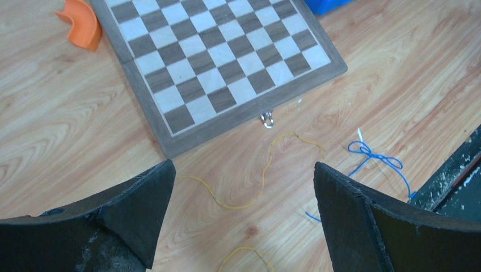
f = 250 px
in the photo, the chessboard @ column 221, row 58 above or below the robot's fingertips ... above
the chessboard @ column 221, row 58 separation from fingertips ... 23cm
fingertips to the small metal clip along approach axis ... 16cm
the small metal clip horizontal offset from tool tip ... 3cm right
